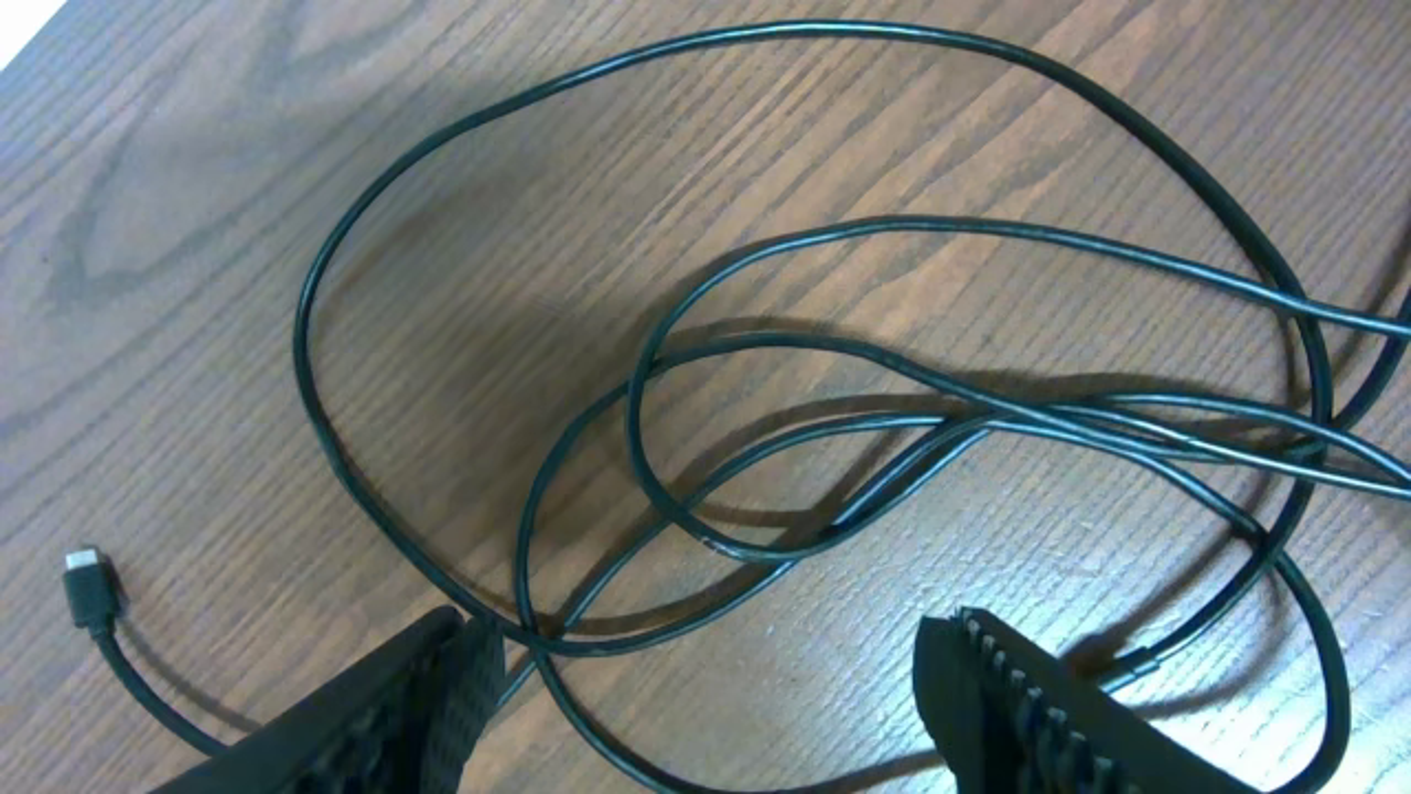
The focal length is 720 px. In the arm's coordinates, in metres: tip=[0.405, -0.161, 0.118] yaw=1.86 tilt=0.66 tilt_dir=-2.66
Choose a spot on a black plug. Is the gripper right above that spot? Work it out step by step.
Black plug: at (91, 583)
Where the gripper would land: (767, 590)
Error right in the picture ≈ -0.229 m
Error up in the picture ≈ -0.003 m
Picture right, in the arm's axes = (cos(yaw), sin(yaw)) = (cos(1.86), sin(1.86)) = (-0.285, 0.958)
Picture up, in the arm's axes = (-sin(yaw), cos(yaw)) = (-0.958, -0.285)
Move = error right × picture right + error up × picture up = -0.229 × (-0.285, 0.958) + (-0.003) × (-0.958, -0.285) = (0.068, -0.219) m
Goal = tip + move = (0.405, -0.161) + (0.068, -0.219) = (0.473, -0.380) m
Length of the move = √(0.068² + (-0.219)²) = 0.229 m
Lined up (within 0.02 m)? 0.229 ≥ 0.02, so no
